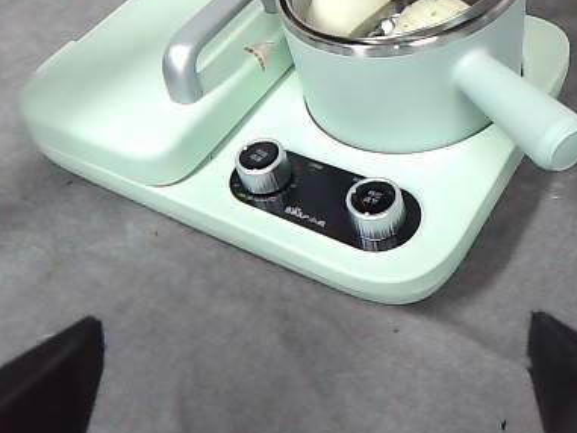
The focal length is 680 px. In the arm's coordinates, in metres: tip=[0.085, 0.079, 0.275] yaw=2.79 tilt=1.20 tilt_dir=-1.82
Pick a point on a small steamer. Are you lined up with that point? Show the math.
Small steamer: at (402, 93)
Spot straight below the gripper: below the image
Error right in the image ≈ 0.015 m
Error up in the image ≈ 0.255 m
Image right, in the arm's axes = (cos(yaw), sin(yaw)) = (cos(2.79), sin(2.79)) = (-0.939, 0.344)
Image up, in the arm's axes = (-sin(yaw), cos(yaw)) = (-0.344, -0.939)
Move = error right × image right + error up × image up = 0.015 × (-0.939, 0.344) + 0.255 × (-0.344, -0.939) = (-0.102, -0.234) m
New position = tip + move = (0.085, 0.079) + (-0.102, -0.234) = (-0.017, -0.155) m
Distance to move = √((-0.102)² + (-0.234)²) = 0.255 m
Lined up (within 0.02 m)? 0.255 ≥ 0.02, so no
